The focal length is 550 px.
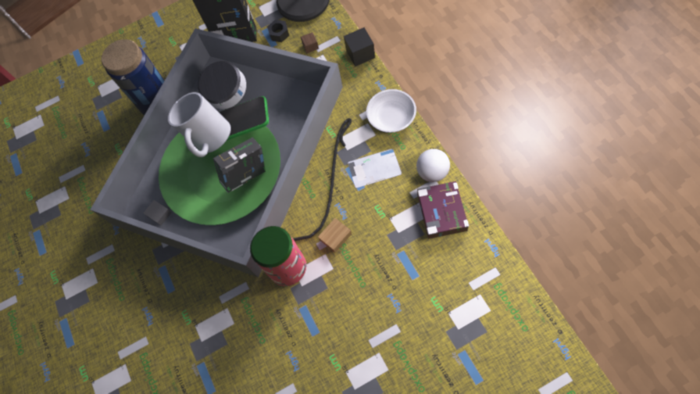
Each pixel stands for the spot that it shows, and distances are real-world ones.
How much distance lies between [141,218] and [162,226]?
4.4 cm

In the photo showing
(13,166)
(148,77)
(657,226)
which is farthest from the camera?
(657,226)

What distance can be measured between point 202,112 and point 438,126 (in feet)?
3.530

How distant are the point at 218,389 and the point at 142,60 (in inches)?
22.75

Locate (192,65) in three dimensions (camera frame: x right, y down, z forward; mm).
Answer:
(-309, -259, 1078)

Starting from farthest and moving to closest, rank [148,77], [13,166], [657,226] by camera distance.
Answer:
1. [657,226]
2. [13,166]
3. [148,77]

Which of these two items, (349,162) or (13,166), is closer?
(349,162)

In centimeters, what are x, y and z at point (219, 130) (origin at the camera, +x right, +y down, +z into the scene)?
(-22.7, -11.5, 95.3)

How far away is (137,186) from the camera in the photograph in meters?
1.026

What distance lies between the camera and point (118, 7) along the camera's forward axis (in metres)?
2.214

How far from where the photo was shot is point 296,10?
3.710ft

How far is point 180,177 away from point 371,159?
1.160ft

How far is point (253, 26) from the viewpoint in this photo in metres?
1.117

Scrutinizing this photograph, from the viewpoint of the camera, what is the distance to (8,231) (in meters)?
1.022

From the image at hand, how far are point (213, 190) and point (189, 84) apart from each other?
239 mm

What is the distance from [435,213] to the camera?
0.917 metres

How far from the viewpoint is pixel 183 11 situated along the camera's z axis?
1188 mm

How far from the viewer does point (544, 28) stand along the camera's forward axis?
6.393 ft

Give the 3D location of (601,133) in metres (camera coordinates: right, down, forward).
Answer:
(0.809, -0.205, 1.767)

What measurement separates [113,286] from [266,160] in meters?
0.345

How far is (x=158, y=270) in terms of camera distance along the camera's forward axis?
95.8cm

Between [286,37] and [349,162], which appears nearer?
[349,162]

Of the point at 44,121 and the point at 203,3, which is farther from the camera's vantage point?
the point at 44,121
